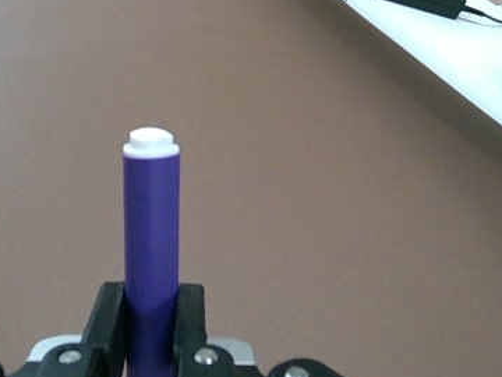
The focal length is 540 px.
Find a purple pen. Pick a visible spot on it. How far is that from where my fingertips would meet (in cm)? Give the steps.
Where the fingertips would meet: pixel (150, 318), depth ≈ 16.4 cm
Purple pen: pixel (149, 152), depth ≈ 13.9 cm
Forward = object depth − fingertip depth = 13.9 − 16.4 = -2.5 cm
Right of the fingertips ≈ 0.2 cm
Down from the fingertips ≈ -5.2 cm
Total distance = √(forward² + right² + down²) = √((-2.5)² + 0.2² + (-5.2)²) = 5.8 cm
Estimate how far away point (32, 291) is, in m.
0.33
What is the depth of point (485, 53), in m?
0.66
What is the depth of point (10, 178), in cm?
38.9
